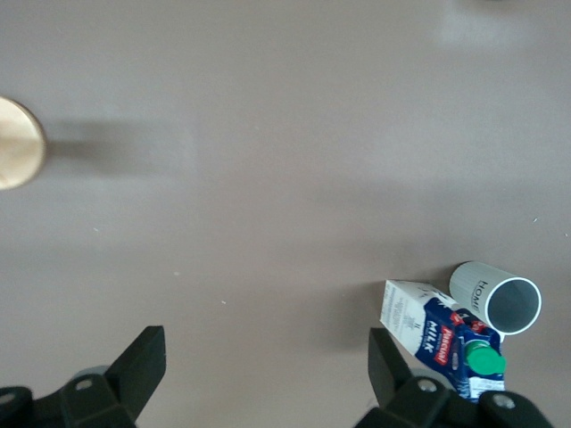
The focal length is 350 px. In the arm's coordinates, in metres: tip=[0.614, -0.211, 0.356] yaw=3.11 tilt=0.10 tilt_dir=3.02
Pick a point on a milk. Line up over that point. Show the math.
Milk: at (439, 332)
Going straight down, the gripper lands at: (258, 236)
Gap right in the picture ≈ 0.211 m
Gap up in the picture ≈ -0.102 m
Picture right, in the arm's axes = (cos(yaw), sin(yaw)) = (cos(3.11), sin(3.11)) = (-1.000, 0.032)
Picture up, in the arm's axes = (-sin(yaw), cos(yaw)) = (-0.032, -1.000)
Move = gap right · picture right + gap up · picture up = 0.211 · (-1.000, 0.032) + (-0.102) · (-0.032, -1.000) = (-0.208, 0.109) m
New position = tip + move = (0.614, -0.211) + (-0.208, 0.109) = (0.406, -0.102) m
Distance to move = √((-0.208)² + 0.109²) = 0.235 m
Lined up already (within 0.02 m)? 0.235 ≥ 0.02, so no
